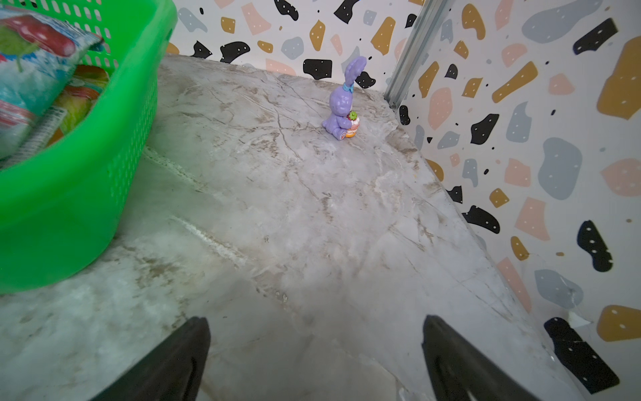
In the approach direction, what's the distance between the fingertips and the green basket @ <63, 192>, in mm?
6 mm
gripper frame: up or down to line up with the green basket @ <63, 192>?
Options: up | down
up
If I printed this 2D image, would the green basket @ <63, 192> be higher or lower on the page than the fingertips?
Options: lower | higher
higher
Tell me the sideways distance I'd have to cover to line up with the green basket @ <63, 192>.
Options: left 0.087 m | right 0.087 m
left 0.087 m
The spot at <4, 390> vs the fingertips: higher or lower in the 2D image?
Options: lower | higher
lower
